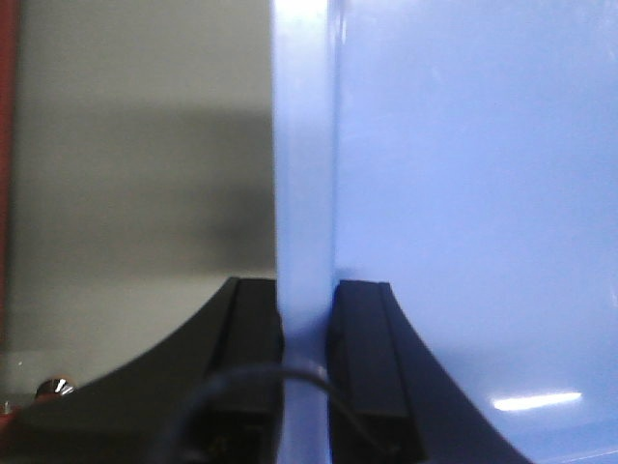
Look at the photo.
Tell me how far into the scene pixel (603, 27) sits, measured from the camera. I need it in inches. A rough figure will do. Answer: 6 inches
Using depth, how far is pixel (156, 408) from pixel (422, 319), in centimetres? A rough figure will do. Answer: 12 centimetres
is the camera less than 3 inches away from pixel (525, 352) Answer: no
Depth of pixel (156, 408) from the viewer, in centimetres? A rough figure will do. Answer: 6 centimetres
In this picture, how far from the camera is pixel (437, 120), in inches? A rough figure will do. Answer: 6 inches
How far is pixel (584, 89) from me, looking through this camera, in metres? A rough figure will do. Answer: 0.16 metres
